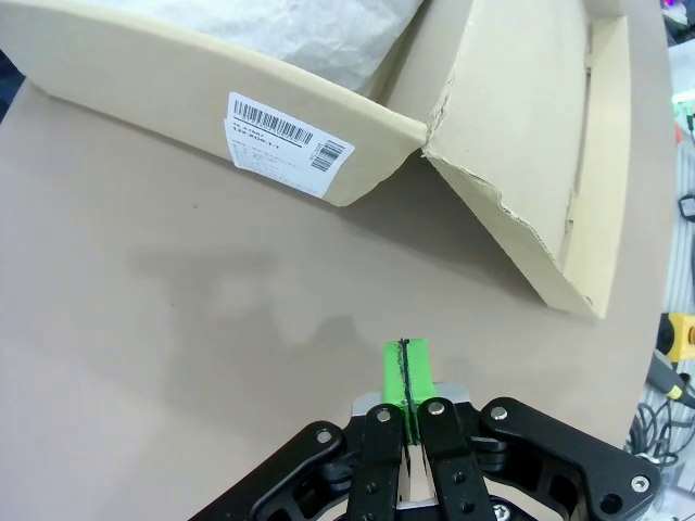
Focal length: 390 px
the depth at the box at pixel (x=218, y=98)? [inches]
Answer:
5.2 inches
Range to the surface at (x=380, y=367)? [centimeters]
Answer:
23.9 centimeters
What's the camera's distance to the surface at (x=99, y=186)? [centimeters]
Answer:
19.5 centimeters
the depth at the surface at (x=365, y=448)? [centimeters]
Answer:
9.6 centimeters
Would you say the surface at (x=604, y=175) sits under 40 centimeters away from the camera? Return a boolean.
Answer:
true
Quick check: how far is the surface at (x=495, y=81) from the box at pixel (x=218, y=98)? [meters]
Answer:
0.112 meters
